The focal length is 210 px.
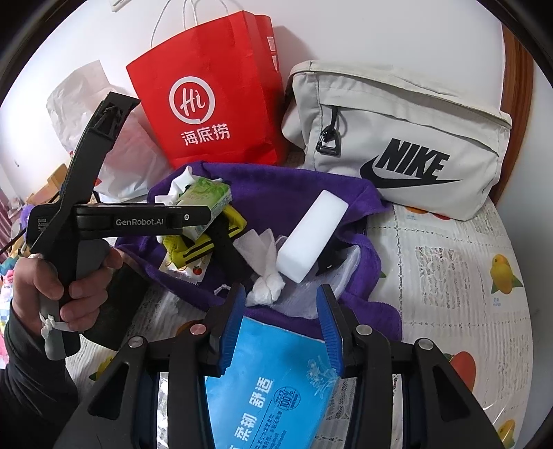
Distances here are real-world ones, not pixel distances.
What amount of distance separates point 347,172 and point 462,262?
0.652 ft

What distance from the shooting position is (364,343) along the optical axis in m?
0.066

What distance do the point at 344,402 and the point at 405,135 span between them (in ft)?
0.931

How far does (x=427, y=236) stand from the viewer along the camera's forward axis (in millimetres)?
230

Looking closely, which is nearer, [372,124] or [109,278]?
[109,278]

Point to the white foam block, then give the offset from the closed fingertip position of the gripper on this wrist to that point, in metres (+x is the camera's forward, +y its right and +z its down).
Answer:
[313, 235], offset (0.051, 0.026, -0.037)

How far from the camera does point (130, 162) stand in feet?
1.056

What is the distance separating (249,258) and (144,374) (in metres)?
0.182

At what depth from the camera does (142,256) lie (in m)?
0.265

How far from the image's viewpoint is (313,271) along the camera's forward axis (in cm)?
21.2

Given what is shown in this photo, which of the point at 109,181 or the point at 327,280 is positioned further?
the point at 109,181

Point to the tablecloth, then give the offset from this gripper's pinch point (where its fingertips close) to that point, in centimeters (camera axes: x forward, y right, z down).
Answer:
(449, 283), offset (5.6, 19.4, 2.0)

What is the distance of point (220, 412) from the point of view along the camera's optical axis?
0.336 feet

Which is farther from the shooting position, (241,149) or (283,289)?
(241,149)

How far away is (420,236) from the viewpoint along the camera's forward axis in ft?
0.762

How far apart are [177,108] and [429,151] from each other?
36.8 cm

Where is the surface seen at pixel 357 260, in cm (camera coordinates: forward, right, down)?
(18.5, 7.0, 2.3)

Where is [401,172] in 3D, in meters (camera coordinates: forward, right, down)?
(0.223, 0.148, -0.077)

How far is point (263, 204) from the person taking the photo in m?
0.301
